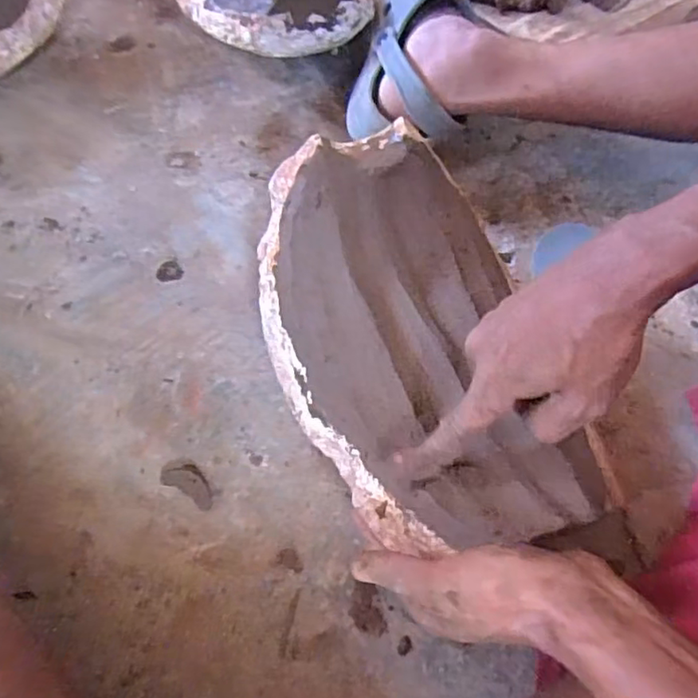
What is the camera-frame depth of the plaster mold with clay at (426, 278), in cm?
43.1
